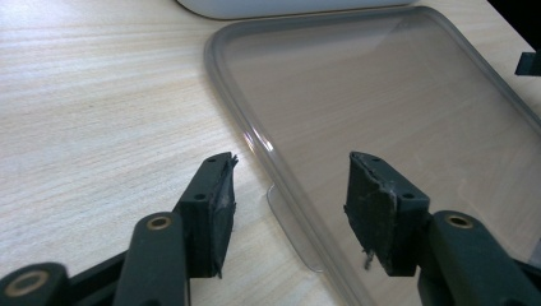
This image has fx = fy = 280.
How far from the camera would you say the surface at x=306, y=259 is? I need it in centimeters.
12.6cm

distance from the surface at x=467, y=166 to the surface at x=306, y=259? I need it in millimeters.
167mm

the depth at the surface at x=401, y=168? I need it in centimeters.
18.1cm

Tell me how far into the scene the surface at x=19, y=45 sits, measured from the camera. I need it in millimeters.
119mm

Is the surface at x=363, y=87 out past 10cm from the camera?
Yep

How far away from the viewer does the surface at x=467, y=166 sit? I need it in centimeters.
21.4cm

